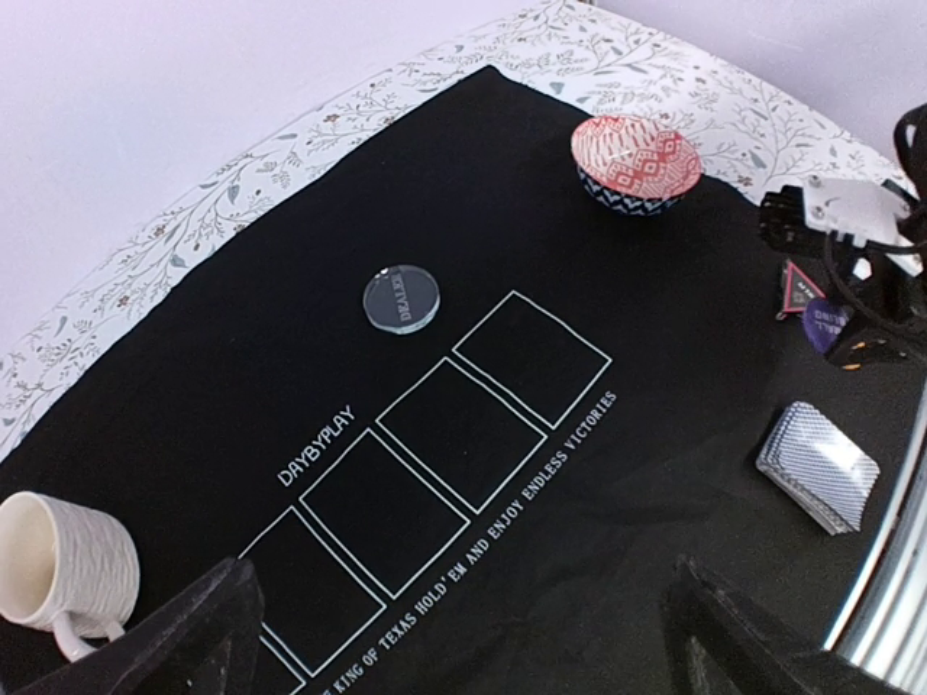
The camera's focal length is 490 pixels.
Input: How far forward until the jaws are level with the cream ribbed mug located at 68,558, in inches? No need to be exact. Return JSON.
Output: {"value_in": 3}
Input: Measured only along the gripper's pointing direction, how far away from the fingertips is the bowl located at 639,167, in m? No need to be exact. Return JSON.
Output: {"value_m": 0.40}
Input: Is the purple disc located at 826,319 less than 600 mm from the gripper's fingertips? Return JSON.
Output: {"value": true}
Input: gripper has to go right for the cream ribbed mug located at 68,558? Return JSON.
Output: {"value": false}
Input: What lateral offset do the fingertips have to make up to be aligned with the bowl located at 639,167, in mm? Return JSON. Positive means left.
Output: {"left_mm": -171}
